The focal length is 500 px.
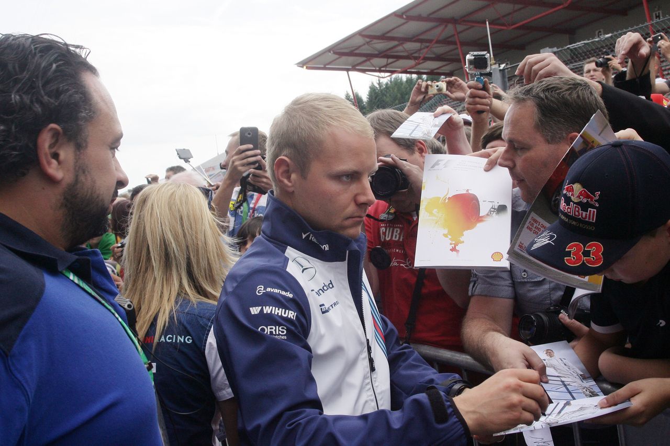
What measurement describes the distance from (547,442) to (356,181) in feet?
3.80

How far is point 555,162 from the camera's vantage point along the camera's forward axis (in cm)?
202

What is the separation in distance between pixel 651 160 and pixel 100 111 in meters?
1.51

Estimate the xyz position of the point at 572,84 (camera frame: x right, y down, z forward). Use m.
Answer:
(0.98, -0.57, 2.06)

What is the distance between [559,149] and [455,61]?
24405mm

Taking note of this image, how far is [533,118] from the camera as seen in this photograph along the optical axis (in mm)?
2051

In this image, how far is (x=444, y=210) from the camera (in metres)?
2.11

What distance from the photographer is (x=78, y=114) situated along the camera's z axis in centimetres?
122

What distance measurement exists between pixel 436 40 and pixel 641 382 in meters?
21.8

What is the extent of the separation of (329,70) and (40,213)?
78.9 feet

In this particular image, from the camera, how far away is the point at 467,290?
244 cm

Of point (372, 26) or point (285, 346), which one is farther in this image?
point (372, 26)

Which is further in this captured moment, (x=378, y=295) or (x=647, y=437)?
(x=378, y=295)

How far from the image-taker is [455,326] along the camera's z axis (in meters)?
2.51

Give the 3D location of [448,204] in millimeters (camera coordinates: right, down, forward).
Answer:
(481, -80, 2119)

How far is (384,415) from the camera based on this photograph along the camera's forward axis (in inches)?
51.9

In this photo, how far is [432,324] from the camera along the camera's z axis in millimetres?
2512

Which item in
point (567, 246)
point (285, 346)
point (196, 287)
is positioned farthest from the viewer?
point (196, 287)

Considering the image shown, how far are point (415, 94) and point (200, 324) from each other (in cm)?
226

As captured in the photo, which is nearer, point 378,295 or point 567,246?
point 567,246

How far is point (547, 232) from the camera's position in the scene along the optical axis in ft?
5.43

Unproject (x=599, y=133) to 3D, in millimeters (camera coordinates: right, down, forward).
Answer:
(886, -302, 1682)

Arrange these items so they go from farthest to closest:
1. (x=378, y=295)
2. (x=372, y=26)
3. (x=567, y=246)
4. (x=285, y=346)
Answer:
(x=372, y=26) → (x=378, y=295) → (x=567, y=246) → (x=285, y=346)
